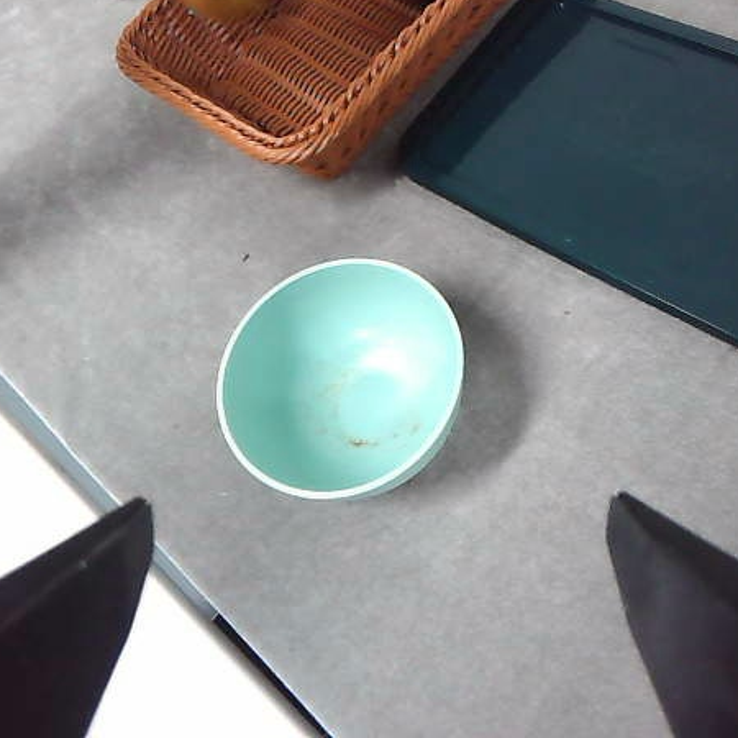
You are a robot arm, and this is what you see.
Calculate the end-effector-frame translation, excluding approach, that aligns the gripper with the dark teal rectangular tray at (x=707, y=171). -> right 0.171 metres and up 0.015 metres
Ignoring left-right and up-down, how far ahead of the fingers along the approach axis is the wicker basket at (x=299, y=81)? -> 0.418 metres
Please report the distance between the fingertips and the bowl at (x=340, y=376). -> 0.277 metres
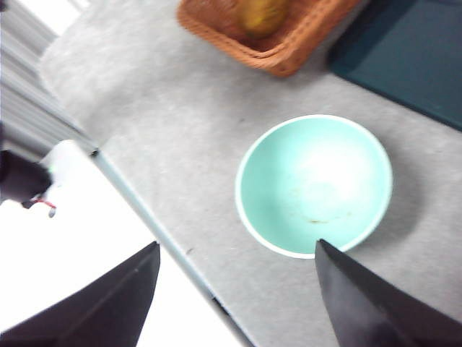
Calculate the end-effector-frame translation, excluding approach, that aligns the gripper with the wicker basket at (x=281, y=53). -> right 0.042 metres and up 0.065 metres
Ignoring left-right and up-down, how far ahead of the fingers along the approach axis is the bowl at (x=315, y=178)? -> 0.182 metres
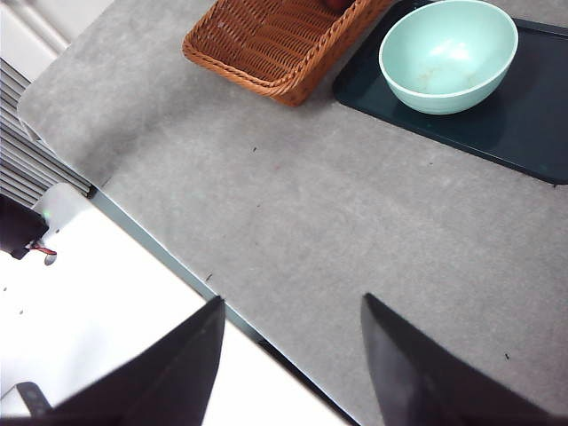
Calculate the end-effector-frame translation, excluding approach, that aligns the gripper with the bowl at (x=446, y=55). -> right 0.162 metres and up 0.072 metres
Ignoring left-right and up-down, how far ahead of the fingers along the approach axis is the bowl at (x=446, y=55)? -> 0.346 metres
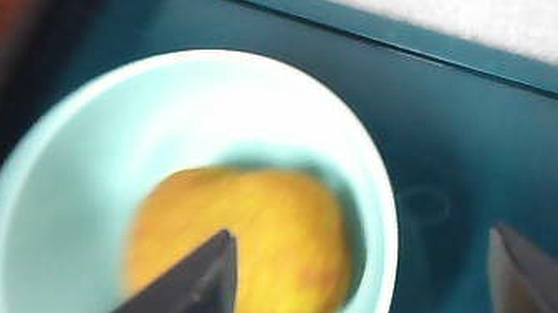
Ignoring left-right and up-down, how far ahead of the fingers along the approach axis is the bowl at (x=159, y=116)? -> 0.123 metres
